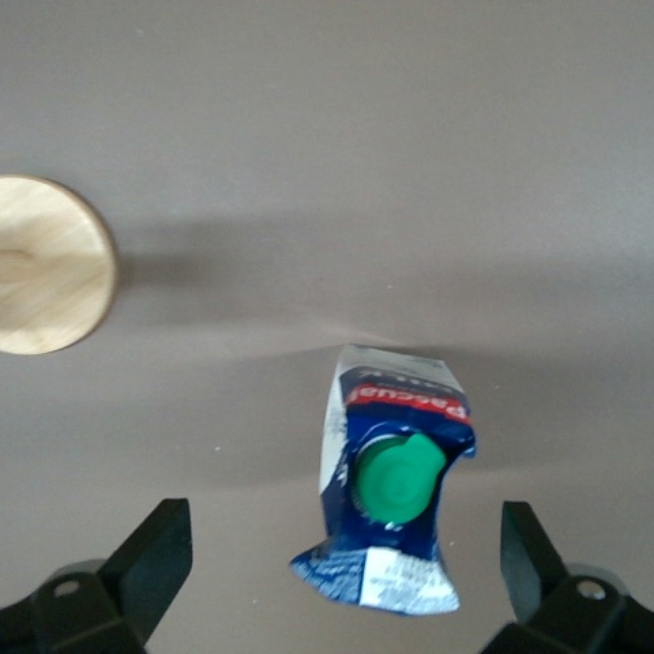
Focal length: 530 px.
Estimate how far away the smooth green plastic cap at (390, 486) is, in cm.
19.4
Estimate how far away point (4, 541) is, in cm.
38.1
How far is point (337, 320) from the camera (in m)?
0.371
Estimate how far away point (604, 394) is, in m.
0.386
